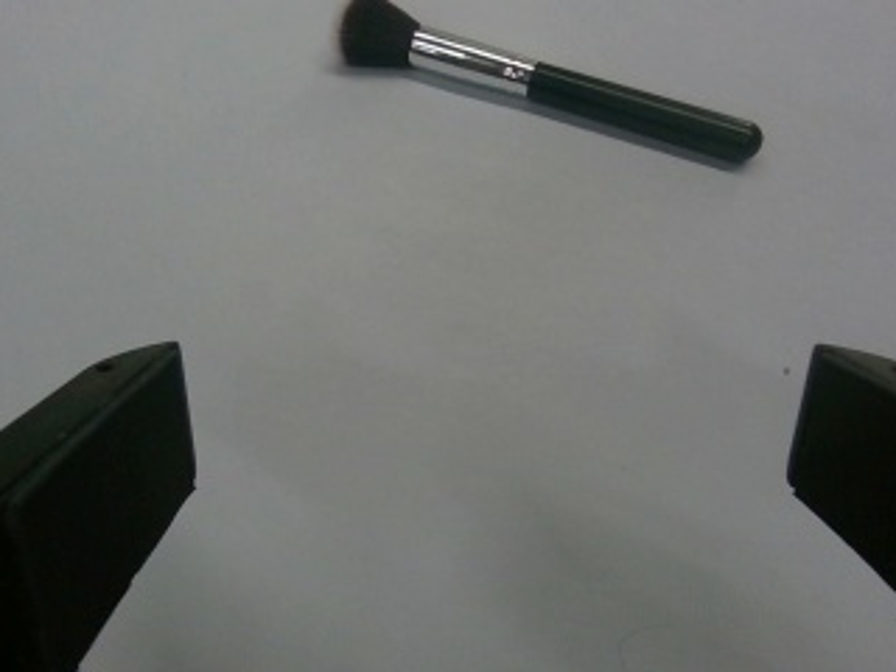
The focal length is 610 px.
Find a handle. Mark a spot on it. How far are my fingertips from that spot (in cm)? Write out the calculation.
Where the fingertips would meet: at (478, 371), depth: about 11.2 cm
Handle: at (690, 127), depth: about 18.8 cm
Forward = object depth - fingertip depth = 18.8 - 11.2 = 7.6 cm
Right of the fingertips: about 7.2 cm
Down from the fingertips: about -7.1 cm
Distance = sqrt(forward^2 + right^2 + down^2) = sqrt(7.6^2 + 7.2^2 + (-7.1)^2) = 12.6 cm
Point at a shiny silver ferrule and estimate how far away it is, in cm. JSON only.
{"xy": [446, 54], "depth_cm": 21.6}
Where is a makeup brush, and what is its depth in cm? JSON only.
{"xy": [387, 40], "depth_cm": 21.8}
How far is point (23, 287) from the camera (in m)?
0.20
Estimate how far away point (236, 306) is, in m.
0.19
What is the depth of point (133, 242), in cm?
20.1
